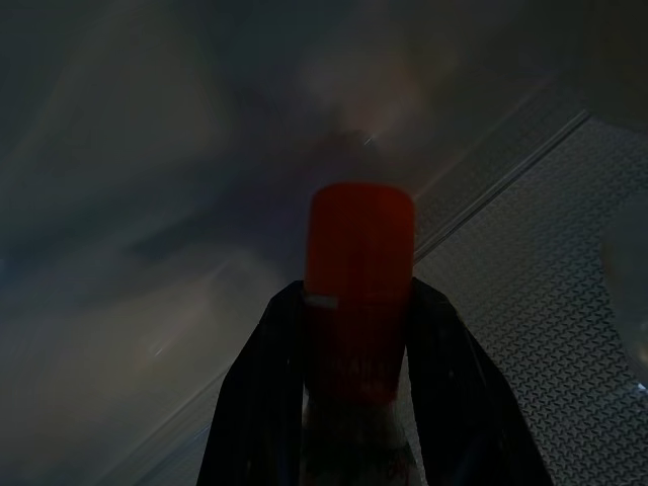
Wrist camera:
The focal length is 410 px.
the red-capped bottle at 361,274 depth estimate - 0.09 m
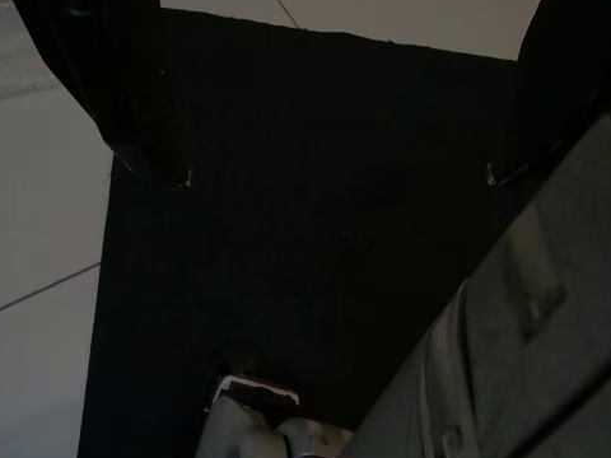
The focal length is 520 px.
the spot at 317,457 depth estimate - 0.33 m
